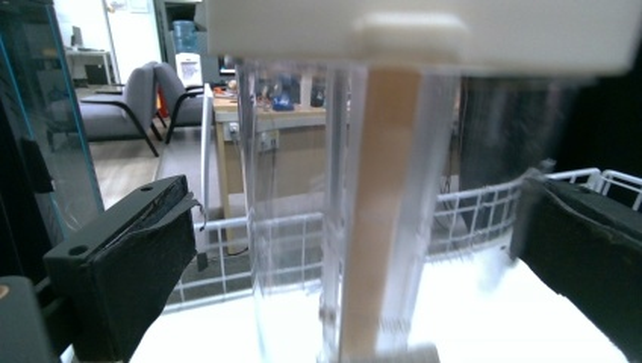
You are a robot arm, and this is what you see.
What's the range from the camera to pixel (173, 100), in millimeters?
I'd estimate 3456 mm.
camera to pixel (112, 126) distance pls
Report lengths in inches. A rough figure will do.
Depth: 107 in.
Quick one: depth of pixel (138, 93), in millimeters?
2856 mm, roughly.
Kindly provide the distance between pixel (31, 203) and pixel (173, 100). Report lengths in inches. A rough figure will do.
About 105 in, straight-line.
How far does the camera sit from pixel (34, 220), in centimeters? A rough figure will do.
I'd estimate 105 cm.
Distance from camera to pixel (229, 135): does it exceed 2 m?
No
